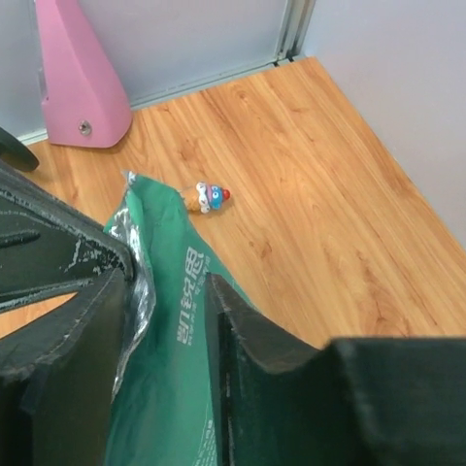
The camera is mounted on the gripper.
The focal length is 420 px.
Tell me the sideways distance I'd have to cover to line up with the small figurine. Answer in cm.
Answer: 3.8 right
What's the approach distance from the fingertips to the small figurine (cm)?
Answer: 29.3
